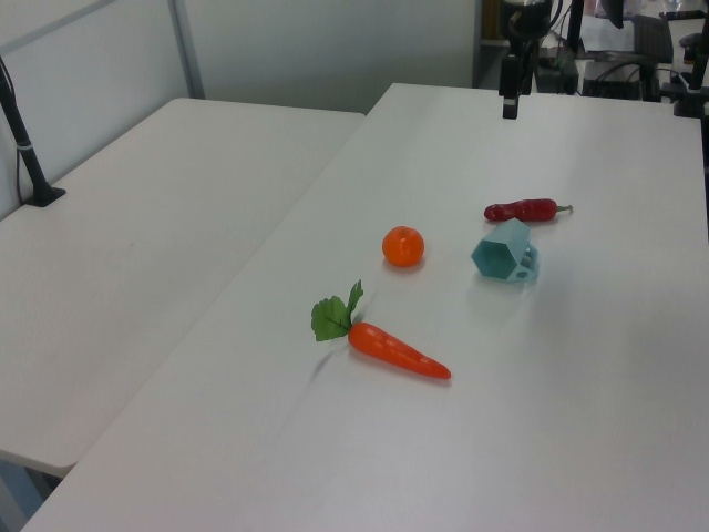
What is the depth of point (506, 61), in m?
0.959
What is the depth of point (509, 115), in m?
1.019
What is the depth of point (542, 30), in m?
0.960
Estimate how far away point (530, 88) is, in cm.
108.3
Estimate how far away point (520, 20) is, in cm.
94.9
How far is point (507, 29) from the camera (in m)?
0.967
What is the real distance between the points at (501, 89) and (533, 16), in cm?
10.6
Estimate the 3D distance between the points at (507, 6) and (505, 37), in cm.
4.2
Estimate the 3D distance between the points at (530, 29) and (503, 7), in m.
0.049
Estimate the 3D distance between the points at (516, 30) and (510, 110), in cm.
11.4
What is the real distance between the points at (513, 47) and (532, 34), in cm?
3.0
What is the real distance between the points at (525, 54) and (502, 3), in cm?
7.9
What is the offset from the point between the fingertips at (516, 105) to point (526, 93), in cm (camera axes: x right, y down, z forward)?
2.3, -2.6, 2.8
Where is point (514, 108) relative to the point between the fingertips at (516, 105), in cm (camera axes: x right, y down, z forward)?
-1.5, 1.5, -4.9
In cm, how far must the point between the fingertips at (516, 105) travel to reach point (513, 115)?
5.5
